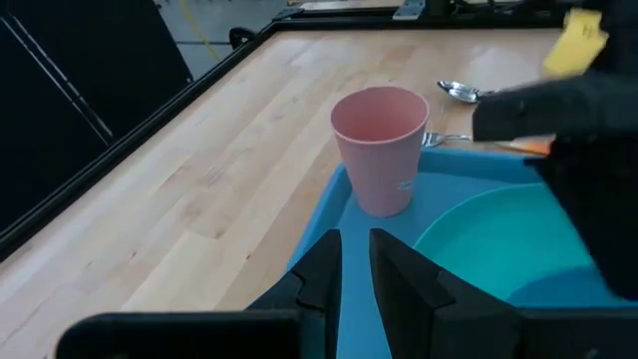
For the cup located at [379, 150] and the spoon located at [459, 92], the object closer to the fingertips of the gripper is the cup.
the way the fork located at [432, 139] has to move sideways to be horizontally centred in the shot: left.
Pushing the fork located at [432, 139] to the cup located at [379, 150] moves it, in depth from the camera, closer
